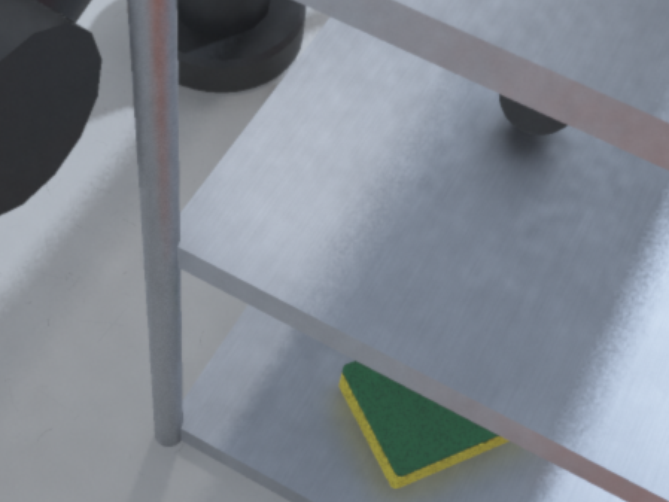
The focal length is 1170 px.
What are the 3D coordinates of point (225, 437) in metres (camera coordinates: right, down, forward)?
(-0.064, 0.109, 0.685)

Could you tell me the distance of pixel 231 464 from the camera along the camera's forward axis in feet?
2.26

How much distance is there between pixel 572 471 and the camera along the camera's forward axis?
0.50m

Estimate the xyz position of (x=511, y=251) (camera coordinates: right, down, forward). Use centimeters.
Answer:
(8.1, 0.0, 53.8)

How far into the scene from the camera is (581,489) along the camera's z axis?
69.1 cm

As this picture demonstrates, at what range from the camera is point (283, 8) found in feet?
2.80

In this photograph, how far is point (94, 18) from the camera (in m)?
0.88

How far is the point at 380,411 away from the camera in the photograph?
0.68 m

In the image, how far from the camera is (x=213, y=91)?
843mm

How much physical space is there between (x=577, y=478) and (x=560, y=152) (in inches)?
8.70

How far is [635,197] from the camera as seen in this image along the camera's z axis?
1.846ft

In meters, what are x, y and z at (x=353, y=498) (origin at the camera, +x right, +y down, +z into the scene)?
(0.011, 0.142, 0.673)

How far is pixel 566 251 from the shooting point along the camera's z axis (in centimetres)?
54.2
